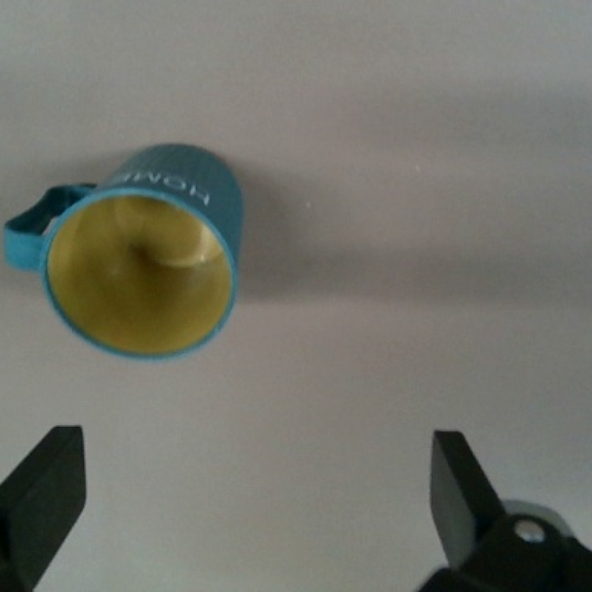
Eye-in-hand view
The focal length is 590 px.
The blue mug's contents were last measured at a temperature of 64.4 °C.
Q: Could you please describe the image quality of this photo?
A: Slightly soft and grainy
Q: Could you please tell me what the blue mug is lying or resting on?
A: A plain, pale surface
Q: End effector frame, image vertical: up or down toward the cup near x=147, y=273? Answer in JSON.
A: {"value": "up"}
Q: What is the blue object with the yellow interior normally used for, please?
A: Drinking beverages
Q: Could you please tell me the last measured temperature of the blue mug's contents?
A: 64.4 °C
